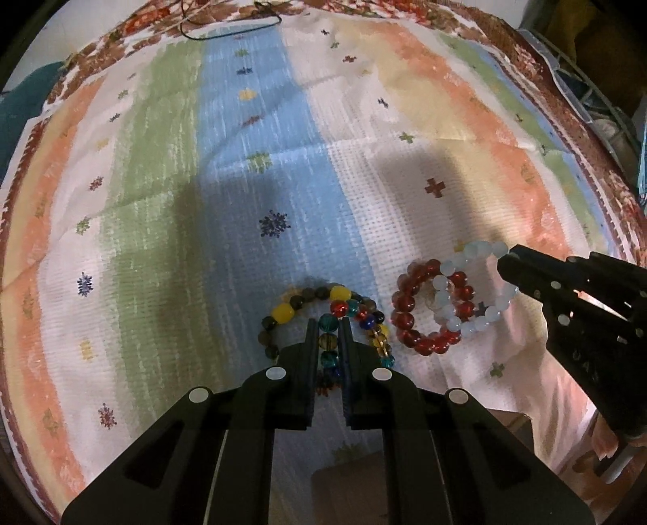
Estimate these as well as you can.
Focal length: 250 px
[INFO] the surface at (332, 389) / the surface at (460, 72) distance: 53.2 centimeters
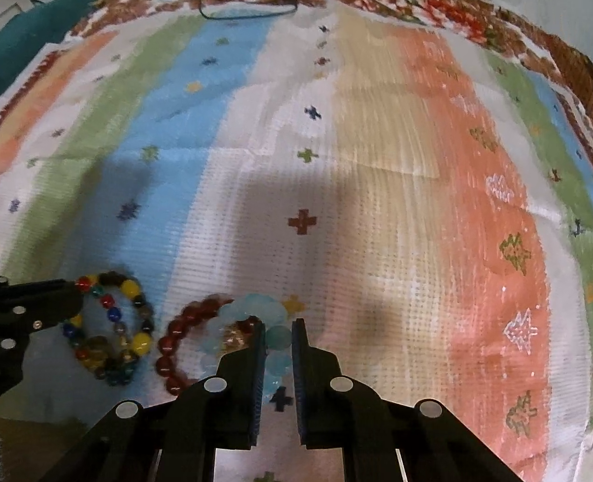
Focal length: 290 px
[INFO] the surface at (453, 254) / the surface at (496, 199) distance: 8.9 centimeters
